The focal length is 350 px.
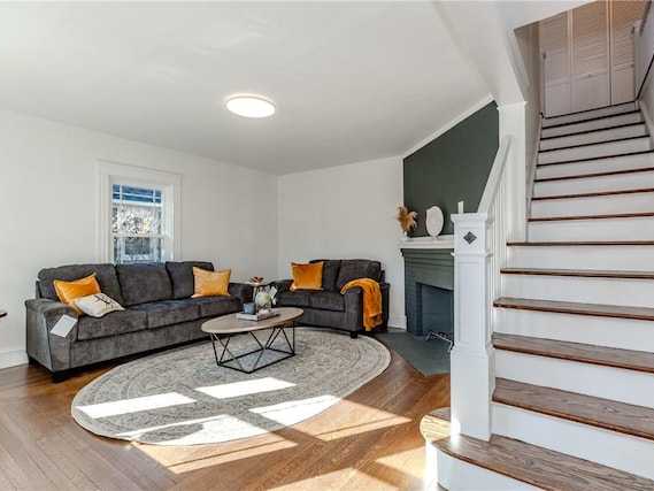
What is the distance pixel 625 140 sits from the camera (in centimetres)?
301

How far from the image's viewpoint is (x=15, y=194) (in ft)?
11.5

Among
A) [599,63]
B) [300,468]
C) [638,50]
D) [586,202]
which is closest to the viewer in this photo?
[300,468]

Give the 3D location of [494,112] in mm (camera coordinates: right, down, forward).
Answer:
(1481, -1174, 2983)

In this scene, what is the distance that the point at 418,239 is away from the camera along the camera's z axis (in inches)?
171

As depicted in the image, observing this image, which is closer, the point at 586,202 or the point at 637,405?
the point at 637,405

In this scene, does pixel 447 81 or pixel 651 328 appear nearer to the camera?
pixel 651 328

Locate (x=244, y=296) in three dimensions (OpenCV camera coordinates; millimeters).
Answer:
(-1064, 654, 4511)

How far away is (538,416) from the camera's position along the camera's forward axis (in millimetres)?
1515

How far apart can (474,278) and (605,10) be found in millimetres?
5675

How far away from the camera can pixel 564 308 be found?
1.80m

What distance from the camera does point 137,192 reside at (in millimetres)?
4605

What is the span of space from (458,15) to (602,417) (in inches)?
76.2

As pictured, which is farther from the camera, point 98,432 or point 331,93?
point 331,93

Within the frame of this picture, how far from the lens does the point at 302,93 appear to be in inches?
119

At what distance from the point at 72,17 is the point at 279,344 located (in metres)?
3.27

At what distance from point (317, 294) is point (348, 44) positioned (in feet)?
10.3

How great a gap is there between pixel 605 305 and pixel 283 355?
9.01ft

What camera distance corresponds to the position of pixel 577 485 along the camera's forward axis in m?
1.28

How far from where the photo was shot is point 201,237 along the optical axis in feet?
17.0

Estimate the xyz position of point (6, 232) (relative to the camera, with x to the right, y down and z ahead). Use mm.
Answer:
(-3080, -122, 3447)

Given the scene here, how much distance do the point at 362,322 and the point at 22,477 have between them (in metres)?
3.23

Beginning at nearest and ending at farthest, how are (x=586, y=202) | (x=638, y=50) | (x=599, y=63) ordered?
(x=586, y=202), (x=638, y=50), (x=599, y=63)
